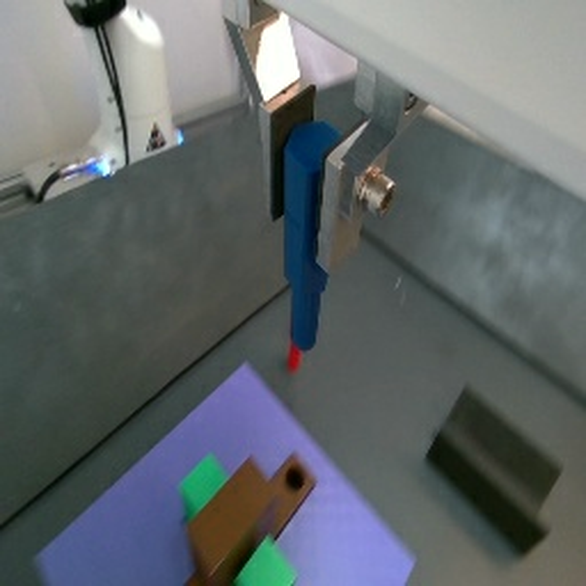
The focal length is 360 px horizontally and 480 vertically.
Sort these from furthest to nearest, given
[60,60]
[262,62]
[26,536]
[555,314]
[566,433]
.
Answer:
[60,60] > [555,314] > [566,433] > [26,536] > [262,62]

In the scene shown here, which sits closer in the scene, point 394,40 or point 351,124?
point 394,40

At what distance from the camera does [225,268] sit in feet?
1.681

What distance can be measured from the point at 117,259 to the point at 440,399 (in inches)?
17.32

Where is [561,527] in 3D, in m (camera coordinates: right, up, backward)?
(0.313, -0.197, -0.403)

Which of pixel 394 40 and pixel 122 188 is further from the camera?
pixel 122 188

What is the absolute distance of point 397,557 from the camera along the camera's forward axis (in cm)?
31.9

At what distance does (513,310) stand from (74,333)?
61.3 cm

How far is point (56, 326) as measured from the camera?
0.385 meters

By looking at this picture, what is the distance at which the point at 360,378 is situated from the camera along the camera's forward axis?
496 mm

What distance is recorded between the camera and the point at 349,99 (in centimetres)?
69.5

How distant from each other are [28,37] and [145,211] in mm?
553

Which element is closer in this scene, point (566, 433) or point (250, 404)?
point (250, 404)

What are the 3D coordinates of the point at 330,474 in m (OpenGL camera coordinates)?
(0.045, -0.134, -0.356)

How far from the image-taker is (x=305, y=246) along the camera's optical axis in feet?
0.478

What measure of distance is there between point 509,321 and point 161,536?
535 mm

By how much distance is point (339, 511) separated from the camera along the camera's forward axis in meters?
0.337

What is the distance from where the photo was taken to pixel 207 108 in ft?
3.331

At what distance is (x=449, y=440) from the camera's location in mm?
397

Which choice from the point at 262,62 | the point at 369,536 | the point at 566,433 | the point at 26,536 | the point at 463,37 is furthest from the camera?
the point at 566,433

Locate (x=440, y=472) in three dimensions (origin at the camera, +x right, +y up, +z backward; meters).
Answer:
(0.185, -0.159, -0.426)

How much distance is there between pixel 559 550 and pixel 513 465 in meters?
0.071

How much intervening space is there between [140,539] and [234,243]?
12.14 inches
